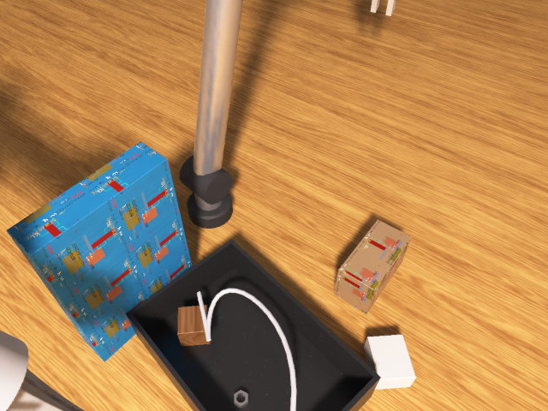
[INFO] the block at (191,325) depth value (inches): 26.0
[INFO] the box at (371,265) depth (from camera) (inches): 27.6
[INFO] straight-line distance the block at (191,325) to the box at (371,265) (inches): 11.3
[INFO] closer to camera (the spot at (543,105) vs the spot at (259,242)): spot at (259,242)
